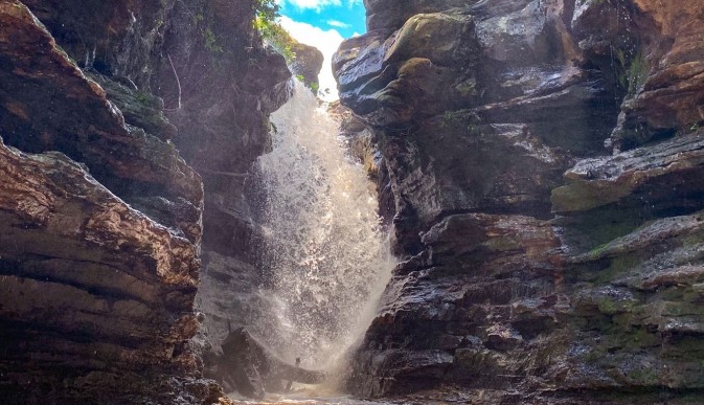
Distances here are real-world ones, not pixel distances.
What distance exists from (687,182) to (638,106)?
2233 millimetres

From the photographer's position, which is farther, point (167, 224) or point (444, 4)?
point (444, 4)

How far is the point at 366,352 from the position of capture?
14751mm

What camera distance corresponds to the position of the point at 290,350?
1815 cm

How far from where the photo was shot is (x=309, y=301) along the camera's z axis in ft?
64.5

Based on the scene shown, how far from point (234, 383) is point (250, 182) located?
896 cm

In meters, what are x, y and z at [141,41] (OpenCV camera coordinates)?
(-4.66, -3.56, 11.15)

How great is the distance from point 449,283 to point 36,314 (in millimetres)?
10114

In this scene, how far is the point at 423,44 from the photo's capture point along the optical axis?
51.8 ft

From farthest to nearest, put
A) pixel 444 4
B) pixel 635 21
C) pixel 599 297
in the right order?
pixel 444 4
pixel 635 21
pixel 599 297

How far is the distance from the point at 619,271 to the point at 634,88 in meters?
4.76

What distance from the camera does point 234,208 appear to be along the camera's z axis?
18.7 metres

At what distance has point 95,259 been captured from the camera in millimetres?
6899

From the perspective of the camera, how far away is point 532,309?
1160 cm

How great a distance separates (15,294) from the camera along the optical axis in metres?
6.12

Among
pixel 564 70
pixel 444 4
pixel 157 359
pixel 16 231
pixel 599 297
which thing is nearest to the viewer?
pixel 16 231

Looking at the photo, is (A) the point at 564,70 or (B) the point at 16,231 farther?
(A) the point at 564,70

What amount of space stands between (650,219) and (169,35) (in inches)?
478

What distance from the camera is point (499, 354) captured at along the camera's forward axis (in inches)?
460

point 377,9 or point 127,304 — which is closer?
point 127,304

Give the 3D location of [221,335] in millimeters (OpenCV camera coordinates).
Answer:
(-4128, 4183, 15931)

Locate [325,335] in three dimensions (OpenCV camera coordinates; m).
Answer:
(-0.99, 4.96, 19.02)

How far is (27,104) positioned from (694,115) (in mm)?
12431
